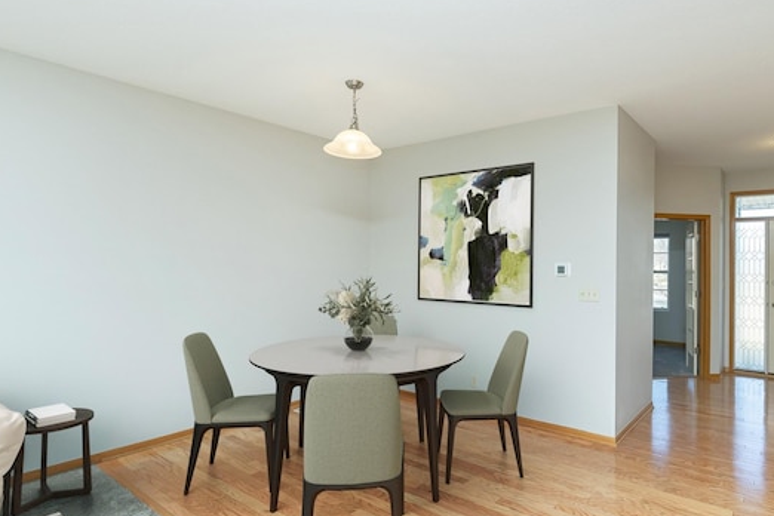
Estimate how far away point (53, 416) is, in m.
2.674
